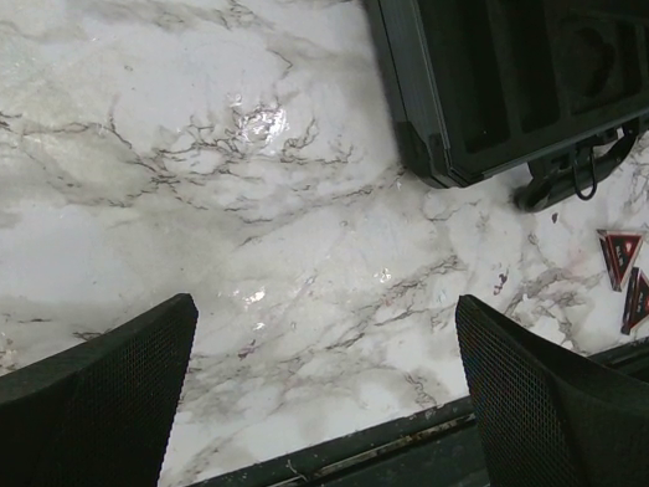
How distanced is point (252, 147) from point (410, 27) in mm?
117

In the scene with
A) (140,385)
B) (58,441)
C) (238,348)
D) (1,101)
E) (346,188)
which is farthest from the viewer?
(346,188)

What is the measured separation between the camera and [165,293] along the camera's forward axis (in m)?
0.279

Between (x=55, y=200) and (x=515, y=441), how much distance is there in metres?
0.240

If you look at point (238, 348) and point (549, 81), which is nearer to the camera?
point (238, 348)

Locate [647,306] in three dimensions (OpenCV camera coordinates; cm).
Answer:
(33.8, 6.6, 49.0)

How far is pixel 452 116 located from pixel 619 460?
0.257 m

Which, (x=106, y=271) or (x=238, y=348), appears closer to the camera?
(x=106, y=271)

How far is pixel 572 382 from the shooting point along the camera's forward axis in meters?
0.080

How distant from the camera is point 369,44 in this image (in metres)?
0.323

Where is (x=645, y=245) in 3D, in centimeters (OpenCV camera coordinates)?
(33.9, 0.2, 49.3)

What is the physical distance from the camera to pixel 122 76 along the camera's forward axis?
10.18 inches

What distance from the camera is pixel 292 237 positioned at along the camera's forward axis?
0.311 metres

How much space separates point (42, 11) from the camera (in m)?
0.241

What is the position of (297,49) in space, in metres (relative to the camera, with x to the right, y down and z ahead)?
(-0.017, -0.120, 0.301)

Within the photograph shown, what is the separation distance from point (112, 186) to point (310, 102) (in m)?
0.128

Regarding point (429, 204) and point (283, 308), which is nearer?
point (283, 308)

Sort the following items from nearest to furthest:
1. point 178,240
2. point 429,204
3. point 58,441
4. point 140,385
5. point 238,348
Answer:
1. point 58,441
2. point 140,385
3. point 178,240
4. point 238,348
5. point 429,204

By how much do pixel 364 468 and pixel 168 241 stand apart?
0.219 m

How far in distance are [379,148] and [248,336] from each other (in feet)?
0.498

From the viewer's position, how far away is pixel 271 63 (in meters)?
0.294

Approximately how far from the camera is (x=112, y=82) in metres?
0.257

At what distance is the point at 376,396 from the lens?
0.352 m
